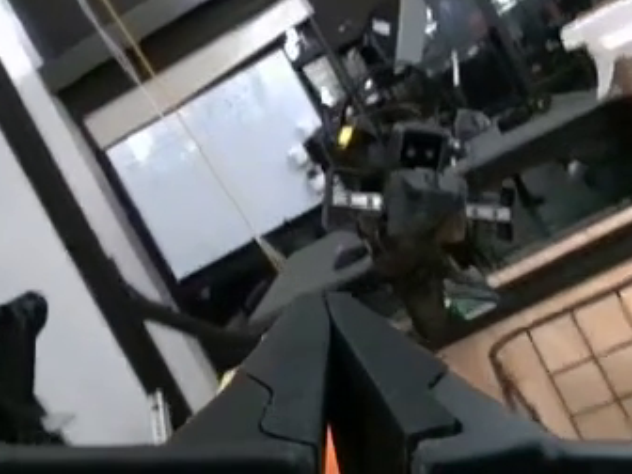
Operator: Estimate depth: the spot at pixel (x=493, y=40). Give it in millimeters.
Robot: 1201mm or so.
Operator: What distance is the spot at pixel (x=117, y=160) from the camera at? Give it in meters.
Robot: Estimated at 3.843m.
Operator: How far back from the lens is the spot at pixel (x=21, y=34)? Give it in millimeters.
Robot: Maybe 4148mm.
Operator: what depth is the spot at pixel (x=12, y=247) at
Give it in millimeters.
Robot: Depth: 3489mm.
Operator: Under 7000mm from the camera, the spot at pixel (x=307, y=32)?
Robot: yes
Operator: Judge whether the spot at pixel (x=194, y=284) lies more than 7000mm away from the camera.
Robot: no
